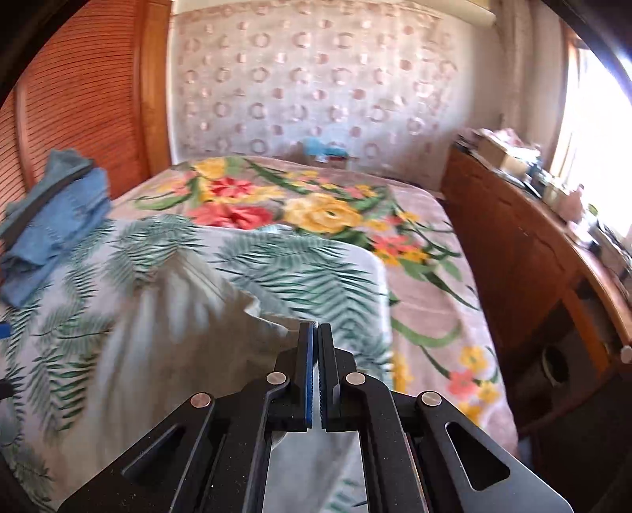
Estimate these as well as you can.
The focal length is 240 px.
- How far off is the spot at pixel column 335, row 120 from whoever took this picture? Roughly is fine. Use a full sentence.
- In camera coordinates, the spot at pixel column 335, row 120 has a depth of 161 cm.
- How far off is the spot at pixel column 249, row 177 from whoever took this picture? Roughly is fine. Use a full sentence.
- In camera coordinates, the spot at pixel column 249, row 177 has a depth of 108 cm.
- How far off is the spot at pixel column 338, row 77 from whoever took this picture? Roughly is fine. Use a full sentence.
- In camera coordinates, the spot at pixel column 338, row 77 has a depth of 137 cm.
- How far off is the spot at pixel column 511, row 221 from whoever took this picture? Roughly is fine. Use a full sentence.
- In camera coordinates, the spot at pixel column 511, row 221 has a depth of 96 cm.
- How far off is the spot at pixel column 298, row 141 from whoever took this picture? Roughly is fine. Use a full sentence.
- In camera coordinates, the spot at pixel column 298, row 141 has a depth of 174 cm.
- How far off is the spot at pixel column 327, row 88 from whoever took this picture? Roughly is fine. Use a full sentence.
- In camera coordinates, the spot at pixel column 327, row 88 has a depth of 144 cm.
